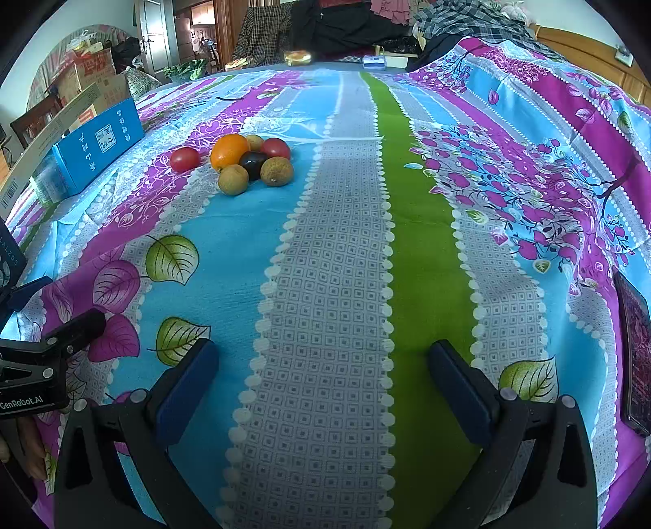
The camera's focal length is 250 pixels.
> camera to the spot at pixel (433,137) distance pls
0.247 metres
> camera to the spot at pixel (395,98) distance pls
0.358 metres
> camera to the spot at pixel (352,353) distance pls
0.100 metres
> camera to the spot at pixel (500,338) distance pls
0.098 metres
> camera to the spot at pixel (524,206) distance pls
0.169 metres
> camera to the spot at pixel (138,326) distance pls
0.107 metres
